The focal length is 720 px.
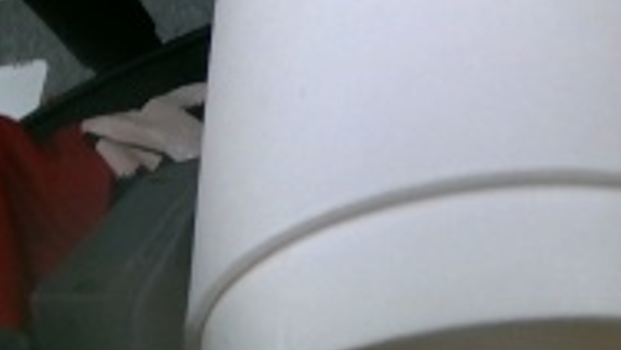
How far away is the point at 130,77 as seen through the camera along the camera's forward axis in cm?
49.3

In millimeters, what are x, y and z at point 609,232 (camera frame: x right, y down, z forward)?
(20, 4, 46)

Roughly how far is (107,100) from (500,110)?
47.0cm

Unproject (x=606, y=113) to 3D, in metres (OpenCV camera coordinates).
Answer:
(0.022, -0.004, 0.050)

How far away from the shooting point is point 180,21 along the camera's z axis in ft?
3.948

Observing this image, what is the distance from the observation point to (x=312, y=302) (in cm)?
5.1

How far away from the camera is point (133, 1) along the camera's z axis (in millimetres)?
506

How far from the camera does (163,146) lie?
1.204ft

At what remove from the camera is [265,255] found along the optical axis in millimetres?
54

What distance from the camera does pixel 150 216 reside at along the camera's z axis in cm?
7.5

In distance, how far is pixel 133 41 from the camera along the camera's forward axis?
517 millimetres

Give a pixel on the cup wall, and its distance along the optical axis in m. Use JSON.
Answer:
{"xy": [480, 74], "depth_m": 0.052}

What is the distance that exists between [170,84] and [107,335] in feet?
1.367

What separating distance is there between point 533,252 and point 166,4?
124.2 cm

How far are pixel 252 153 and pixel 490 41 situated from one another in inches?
0.83
